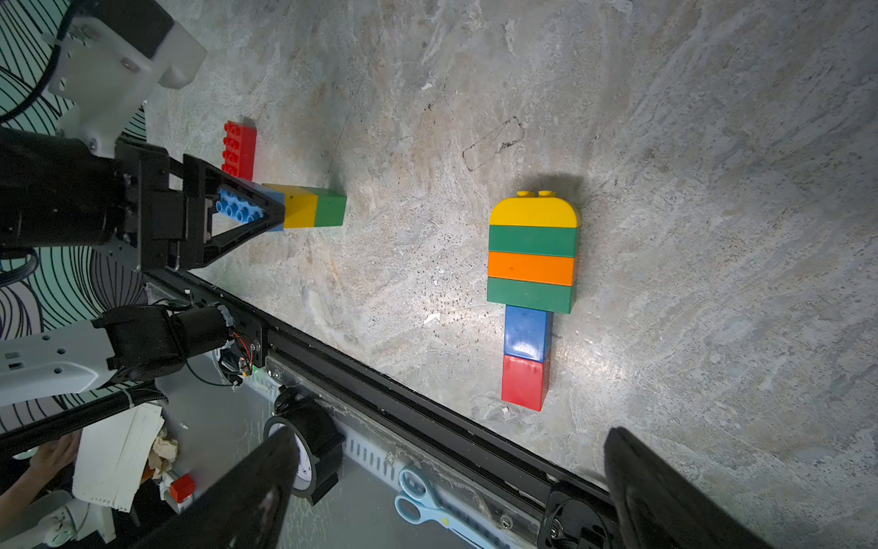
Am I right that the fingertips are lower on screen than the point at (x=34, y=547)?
No.
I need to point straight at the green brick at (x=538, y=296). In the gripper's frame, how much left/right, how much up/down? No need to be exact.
The in-plane displacement from the gripper axis to the green brick at (x=538, y=296) amounts to 0.07 m right and 0.03 m down.
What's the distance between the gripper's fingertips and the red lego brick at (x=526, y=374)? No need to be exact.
Measured at the fingertips, my distance to the red lego brick at (x=526, y=374) is 0.16 m.
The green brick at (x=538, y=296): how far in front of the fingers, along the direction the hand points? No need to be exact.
Measured along the approach axis, the fingertips are short of the green brick at (x=538, y=296) by 0.14 m.
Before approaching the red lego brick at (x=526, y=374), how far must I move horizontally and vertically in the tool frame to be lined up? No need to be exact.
In the tool frame, pointing the fingers straight at the red lego brick at (x=526, y=374) calls for a shift of 0.06 m right and 0.09 m down.
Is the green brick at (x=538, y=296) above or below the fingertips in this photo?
The green brick at (x=538, y=296) appears above the fingertips in the photo.
